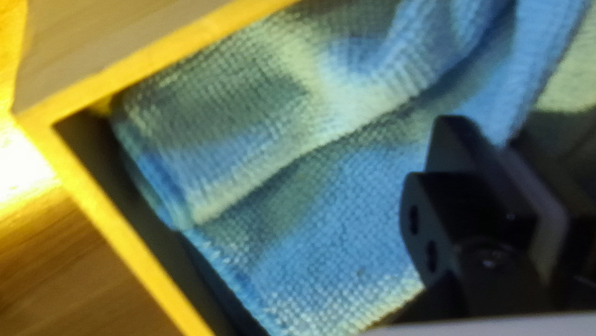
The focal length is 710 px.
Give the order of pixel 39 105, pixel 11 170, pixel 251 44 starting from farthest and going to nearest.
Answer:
pixel 11 170 > pixel 251 44 > pixel 39 105

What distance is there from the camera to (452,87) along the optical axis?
0.519 ft

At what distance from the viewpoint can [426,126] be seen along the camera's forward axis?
162mm

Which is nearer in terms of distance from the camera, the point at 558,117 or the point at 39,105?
the point at 39,105

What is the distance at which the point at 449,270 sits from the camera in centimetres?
11.8

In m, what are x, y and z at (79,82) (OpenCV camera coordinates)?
(-0.042, -0.017, 0.133)

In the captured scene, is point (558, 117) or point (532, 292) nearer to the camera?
point (532, 292)

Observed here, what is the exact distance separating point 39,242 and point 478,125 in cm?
26.3

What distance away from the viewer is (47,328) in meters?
0.386

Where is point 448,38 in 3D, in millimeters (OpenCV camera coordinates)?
(29, -26, 150)

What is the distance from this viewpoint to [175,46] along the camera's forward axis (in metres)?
0.133

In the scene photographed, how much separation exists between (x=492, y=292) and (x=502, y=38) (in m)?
0.065

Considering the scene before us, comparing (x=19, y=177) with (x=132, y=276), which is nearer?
(x=19, y=177)

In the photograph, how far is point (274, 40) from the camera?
0.155m

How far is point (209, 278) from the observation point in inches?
7.18

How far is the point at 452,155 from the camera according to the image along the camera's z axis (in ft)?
0.470

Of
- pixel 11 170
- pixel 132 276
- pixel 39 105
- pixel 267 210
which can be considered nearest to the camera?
pixel 39 105

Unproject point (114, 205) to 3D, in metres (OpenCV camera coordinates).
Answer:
(-0.040, 0.008, 0.151)

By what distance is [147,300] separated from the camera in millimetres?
393

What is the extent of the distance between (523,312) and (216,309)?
96 millimetres

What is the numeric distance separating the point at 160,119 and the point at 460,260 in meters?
0.077

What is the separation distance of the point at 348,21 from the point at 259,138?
33 mm
